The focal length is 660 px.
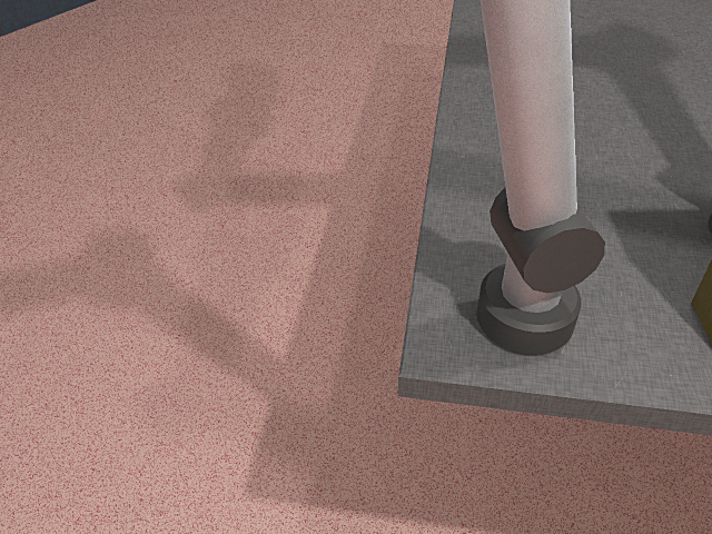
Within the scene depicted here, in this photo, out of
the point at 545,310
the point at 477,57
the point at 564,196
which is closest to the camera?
the point at 564,196

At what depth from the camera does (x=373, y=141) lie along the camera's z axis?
6.899ft

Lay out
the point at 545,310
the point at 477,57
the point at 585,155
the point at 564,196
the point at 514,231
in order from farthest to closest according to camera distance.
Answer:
1. the point at 477,57
2. the point at 585,155
3. the point at 545,310
4. the point at 514,231
5. the point at 564,196

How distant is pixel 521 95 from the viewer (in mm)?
381

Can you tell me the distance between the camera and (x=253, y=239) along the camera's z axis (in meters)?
1.76

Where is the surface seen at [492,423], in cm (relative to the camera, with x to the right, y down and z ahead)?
(27.6, 31.7, 132.9)

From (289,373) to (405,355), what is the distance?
0.93m

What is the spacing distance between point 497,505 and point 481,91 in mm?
758

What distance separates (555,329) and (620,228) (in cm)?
19.1

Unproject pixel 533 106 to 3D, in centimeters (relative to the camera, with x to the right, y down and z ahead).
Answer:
(10.4, -9.4, 38.5)

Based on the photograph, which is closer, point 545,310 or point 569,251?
point 569,251

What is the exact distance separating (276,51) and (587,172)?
210.5 cm

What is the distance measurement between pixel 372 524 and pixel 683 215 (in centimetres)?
79.3

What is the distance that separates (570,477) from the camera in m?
1.24

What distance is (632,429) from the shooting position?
4.303 feet

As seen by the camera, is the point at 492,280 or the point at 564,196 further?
the point at 492,280

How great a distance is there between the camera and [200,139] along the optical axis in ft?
6.99

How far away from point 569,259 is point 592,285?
0.445ft

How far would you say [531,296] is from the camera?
0.50 metres

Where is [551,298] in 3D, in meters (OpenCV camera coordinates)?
(0.151, 0.024, 0.507)

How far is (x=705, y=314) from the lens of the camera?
0.54 meters

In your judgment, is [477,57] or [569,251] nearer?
[569,251]

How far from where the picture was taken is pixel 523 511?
1.19m
